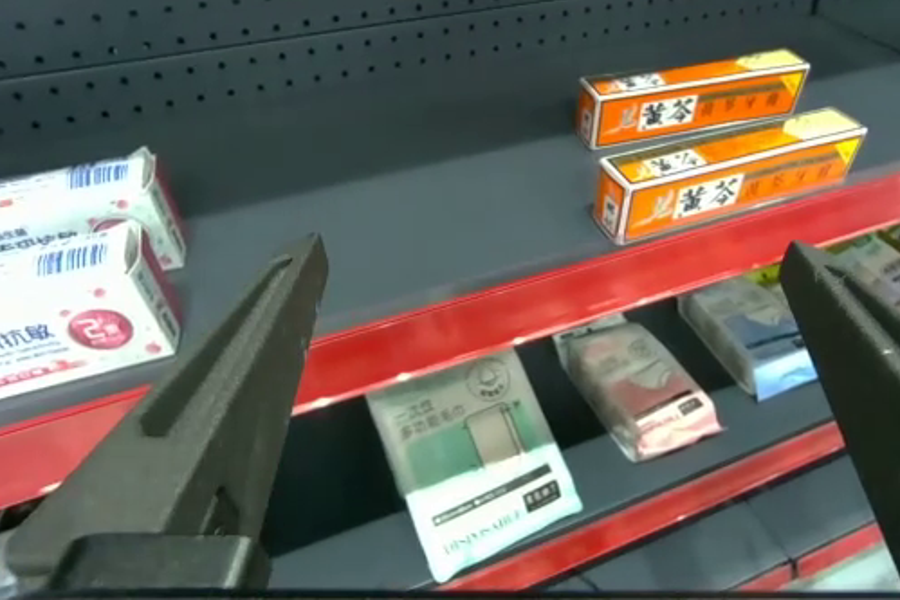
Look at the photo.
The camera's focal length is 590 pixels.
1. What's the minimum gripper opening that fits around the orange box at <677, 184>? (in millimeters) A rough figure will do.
51 mm.
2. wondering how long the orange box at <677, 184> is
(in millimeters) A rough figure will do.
187 mm.
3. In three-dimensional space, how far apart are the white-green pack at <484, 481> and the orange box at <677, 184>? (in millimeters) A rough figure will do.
395 mm.
